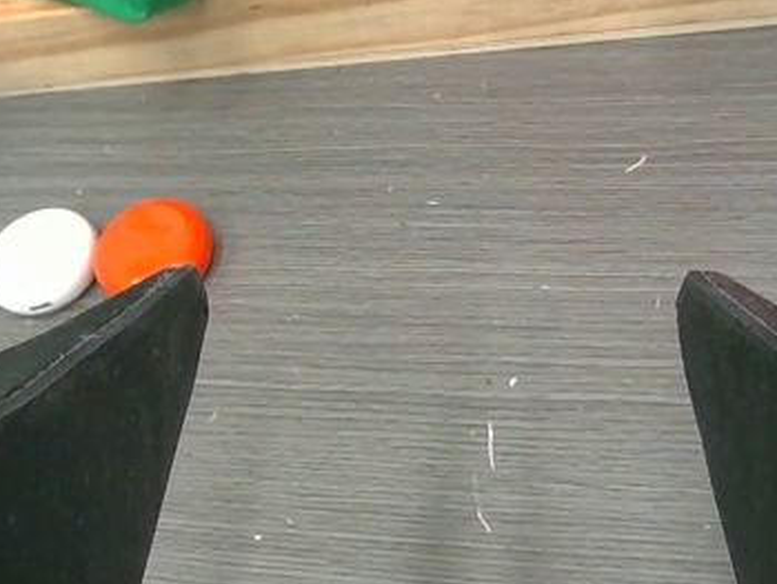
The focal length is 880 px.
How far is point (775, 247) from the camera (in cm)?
33.4
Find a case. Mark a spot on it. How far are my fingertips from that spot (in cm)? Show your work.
Where the fingertips would meet: at (437, 290), depth ≈ 14.9 cm
Case: at (156, 243), depth ≈ 35.8 cm
Ahead = object depth - fingertip depth = 35.8 - 14.9 = 20.9 cm
Right of the fingertips ≈ -11.8 cm
Down from the fingertips ≈ 0.6 cm
Straight-line distance = sqrt(ahead^2 + right^2 + down^2) = sqrt(20.9^2 + (-11.8)^2 + 0.6^2) = 24.0 cm
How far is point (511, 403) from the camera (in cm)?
31.1
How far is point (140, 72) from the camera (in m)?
0.446
